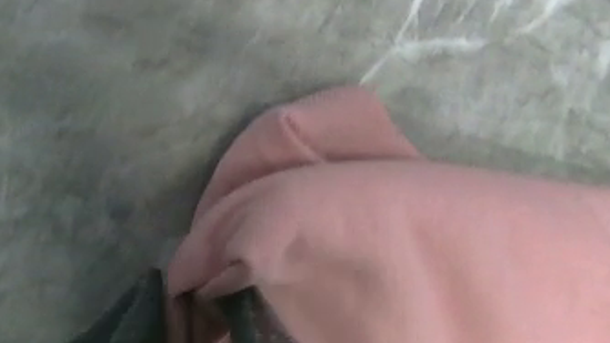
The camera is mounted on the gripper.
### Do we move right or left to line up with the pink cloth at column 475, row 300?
Right

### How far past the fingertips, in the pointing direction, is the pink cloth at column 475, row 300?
1.2 cm

